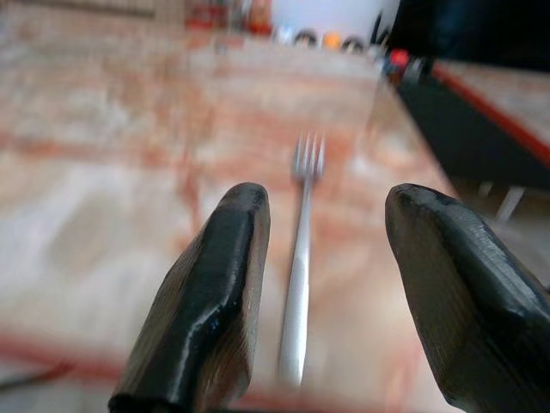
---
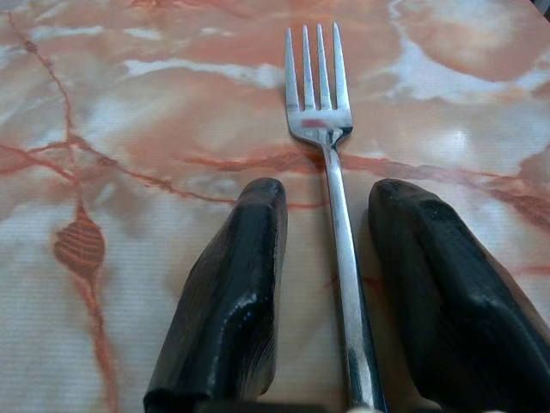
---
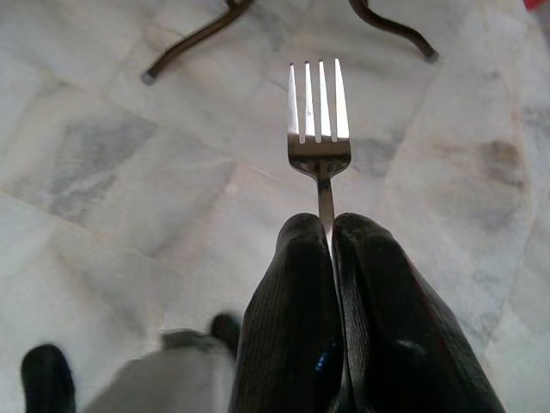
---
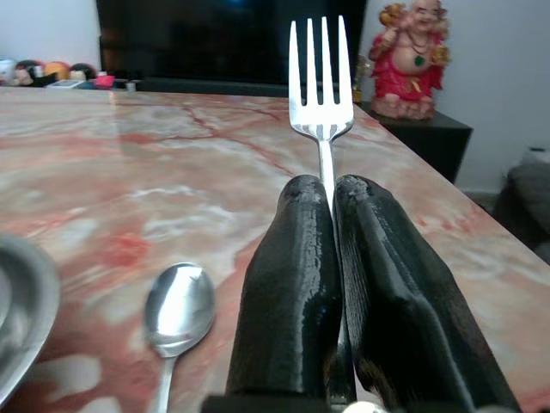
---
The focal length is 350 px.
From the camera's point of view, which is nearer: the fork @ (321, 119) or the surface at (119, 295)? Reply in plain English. It's the fork @ (321, 119).
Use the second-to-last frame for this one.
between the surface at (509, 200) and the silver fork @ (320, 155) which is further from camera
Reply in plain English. The farther one is the surface at (509, 200).
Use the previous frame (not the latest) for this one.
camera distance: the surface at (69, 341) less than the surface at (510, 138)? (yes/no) yes
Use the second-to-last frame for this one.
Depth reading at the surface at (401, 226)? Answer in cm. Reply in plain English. I'd estimate 71.1 cm.
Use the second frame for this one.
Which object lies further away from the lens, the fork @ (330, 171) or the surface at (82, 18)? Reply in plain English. The farther one is the surface at (82, 18).
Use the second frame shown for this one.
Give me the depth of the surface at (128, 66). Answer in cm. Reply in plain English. About 16.3 cm.
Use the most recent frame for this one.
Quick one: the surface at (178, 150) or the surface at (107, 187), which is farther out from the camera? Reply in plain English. The surface at (178, 150) is further away.
